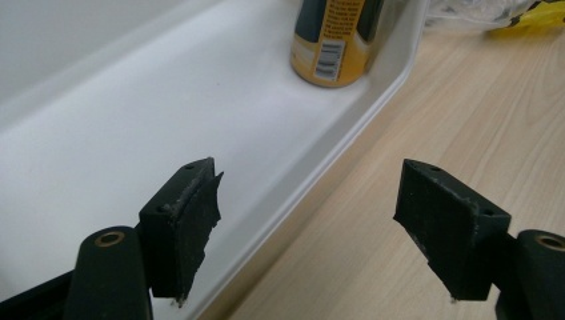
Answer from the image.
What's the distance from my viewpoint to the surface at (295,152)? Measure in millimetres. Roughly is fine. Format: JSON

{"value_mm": 194}

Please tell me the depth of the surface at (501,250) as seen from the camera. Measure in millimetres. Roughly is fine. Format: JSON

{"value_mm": 68}

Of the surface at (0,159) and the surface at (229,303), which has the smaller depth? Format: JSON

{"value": "surface at (229,303)"}

